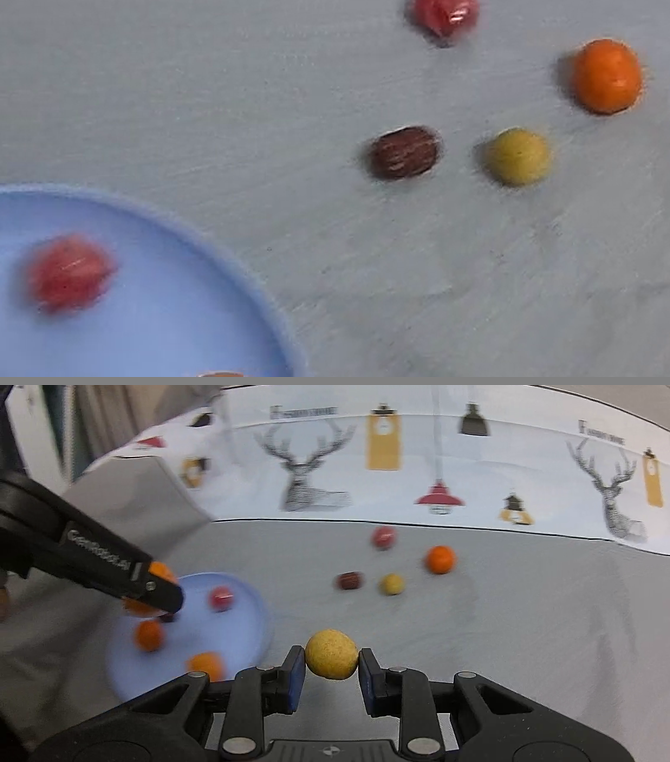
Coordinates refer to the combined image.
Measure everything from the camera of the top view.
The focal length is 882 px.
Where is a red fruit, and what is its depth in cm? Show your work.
Location: (71, 273)
Endpoints: (35, 306), (97, 245)
Size in pixels = sqrt((97 - 35)^2 + (306 - 245)^2) = 87 px
True size ≈ 3.2 cm
Depth = focal length * true size / size in pixels = 882 * 3.2 / 87 = 32.4 cm
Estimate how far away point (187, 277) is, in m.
0.33
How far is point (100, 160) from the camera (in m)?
0.37
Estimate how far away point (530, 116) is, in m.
0.41
